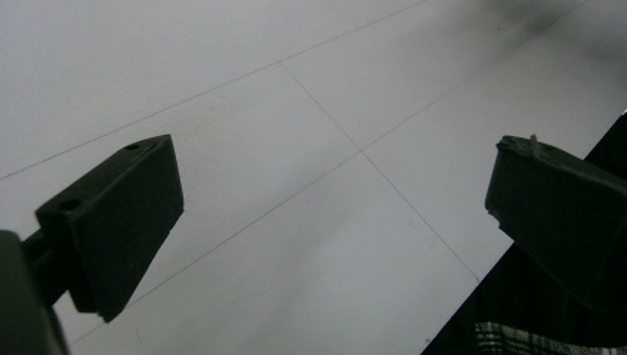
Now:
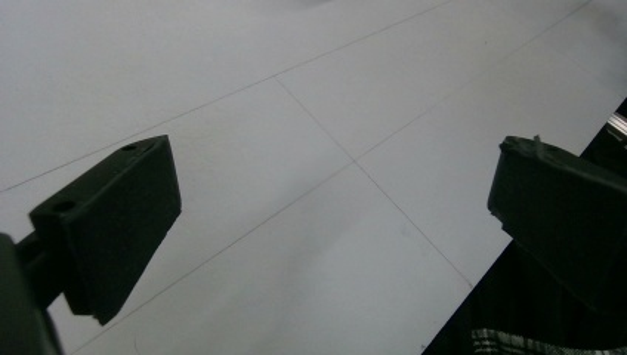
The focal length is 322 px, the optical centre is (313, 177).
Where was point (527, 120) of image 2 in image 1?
[538, 111]
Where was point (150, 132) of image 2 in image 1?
[151, 119]
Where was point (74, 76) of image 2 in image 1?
[74, 59]
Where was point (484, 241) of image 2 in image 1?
[491, 235]
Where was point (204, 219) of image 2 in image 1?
[208, 209]
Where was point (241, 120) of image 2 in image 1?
[246, 107]
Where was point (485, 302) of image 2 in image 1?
[491, 296]
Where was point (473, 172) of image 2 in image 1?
[482, 164]
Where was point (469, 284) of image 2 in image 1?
[476, 278]
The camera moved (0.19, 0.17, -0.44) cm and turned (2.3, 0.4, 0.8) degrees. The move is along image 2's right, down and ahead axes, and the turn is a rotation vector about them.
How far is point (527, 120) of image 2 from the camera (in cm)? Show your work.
Same point in image 1: (538, 111)
Lens distortion: small
With the camera's turn undone = (538, 111) rotated by (-2.3, -0.4, -0.8) degrees = (532, 122)
Disparity in x = 532 − 527 = 5 px, too small to triangulate
Estimated depth ≈ 28.4 cm
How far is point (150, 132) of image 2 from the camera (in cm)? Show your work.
Same point in image 1: (151, 119)
Lens distortion: small
With the camera's turn undone = (151, 119) rotated by (-2.3, -0.4, -0.8) degrees = (148, 134)
Disparity in x = 148 − 150 = -2 px, too small to triangulate
Estimated depth ≈ 20.1 cm
